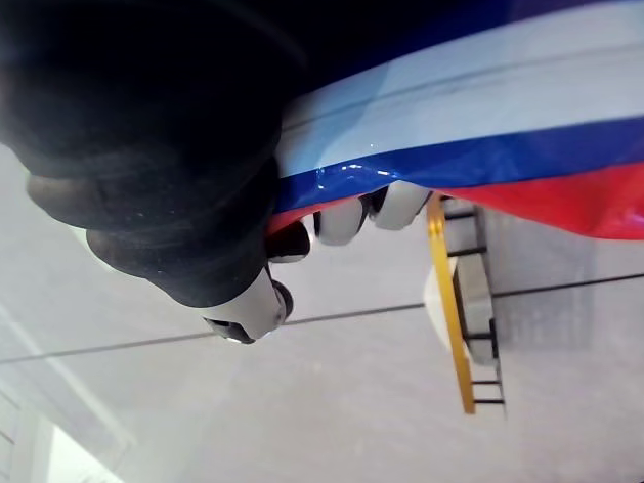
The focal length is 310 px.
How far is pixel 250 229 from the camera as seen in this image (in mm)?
68

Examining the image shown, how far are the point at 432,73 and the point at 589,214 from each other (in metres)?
0.046

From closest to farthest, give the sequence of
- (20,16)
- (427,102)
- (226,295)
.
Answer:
(20,16) → (427,102) → (226,295)

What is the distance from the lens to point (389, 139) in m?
0.061

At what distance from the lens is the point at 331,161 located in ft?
0.218

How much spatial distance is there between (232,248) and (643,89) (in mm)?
76

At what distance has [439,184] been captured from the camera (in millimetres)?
65

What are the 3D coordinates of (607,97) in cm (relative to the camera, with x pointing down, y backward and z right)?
(-2.2, -4.9, 4.4)

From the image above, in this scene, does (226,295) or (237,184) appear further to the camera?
(226,295)

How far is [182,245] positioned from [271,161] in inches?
1.03

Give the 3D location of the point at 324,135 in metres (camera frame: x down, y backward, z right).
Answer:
(-0.022, -0.065, 0.000)

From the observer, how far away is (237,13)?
0.042 meters

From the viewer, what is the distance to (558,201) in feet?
0.214

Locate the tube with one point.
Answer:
(484, 148)

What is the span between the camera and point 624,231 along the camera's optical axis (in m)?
0.069

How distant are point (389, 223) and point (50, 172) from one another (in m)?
0.105

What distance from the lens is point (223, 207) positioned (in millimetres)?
60

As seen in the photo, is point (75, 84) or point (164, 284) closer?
point (75, 84)
